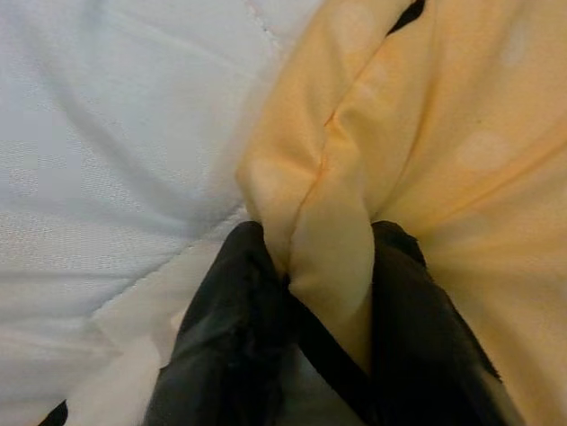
Depth-wise, which is further back, the surface at x=328, y=315 or the surface at x=161, y=229?
The surface at x=161, y=229

what's the gap in depth from the surface at x=430, y=283 to the surface at x=120, y=249
(in cm)
3.0 cm

Work out how far the surface at x=140, y=289 is from the camera's viewpoint. (in cm)
9.2 cm

What is the depth value of the surface at x=453, y=169 (cm)?
8.9 cm

From where this photo was taken, how far away is the surface at x=154, y=279 (cm)?
9.1 cm

Judging from the image, how far is the surface at x=154, y=279 from the surface at x=328, y=315 (cm)?
4.7 cm

